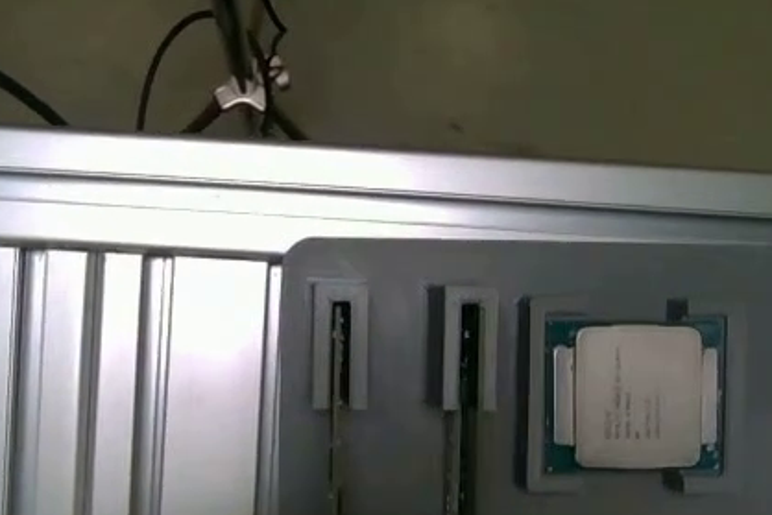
[request] I need the width of the square metal-capped processor at pixel (632, 388). Answer in cm. No need to be exact.
[reply] 5 cm.
